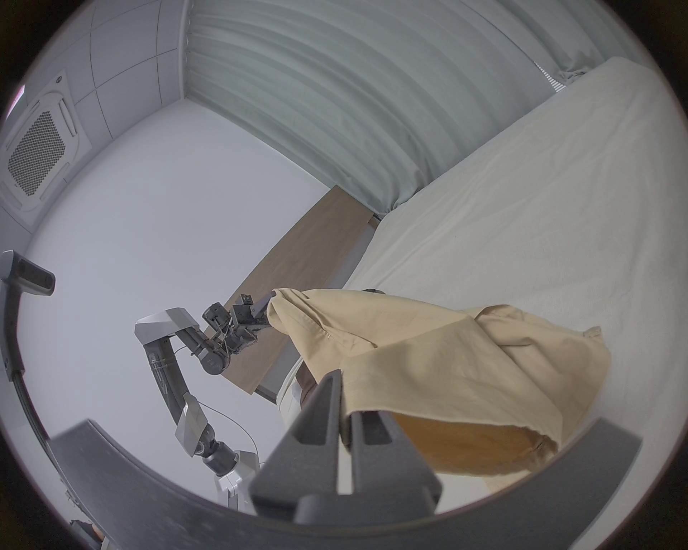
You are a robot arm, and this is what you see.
(1) How far does the camera sit from pixel column 249, row 323? (in centimeters) Round it.
Solution: Roughly 40 cm.
(2) Quick one: pixel column 508, row 295 nearer the lens than pixel column 486, row 149?
Solution: Yes
(3) I need to know which is nearer the camera, pixel column 272, row 374 or pixel column 258, row 228.
Solution: Pixel column 272, row 374 is in front.
(4) Check whether the distance from the camera to pixel column 370, row 152 exceeds 60 cm.
Solution: Yes
(5) How far from the camera would you say pixel column 347, row 234 is? (in centimeters) Round it.
Solution: Pixel column 347, row 234 sits about 132 cm away.
(6) How long would a straight line from pixel column 370, row 152 to pixel column 347, row 234 be? (in centimeters) Round it.
Solution: 59 cm or so.
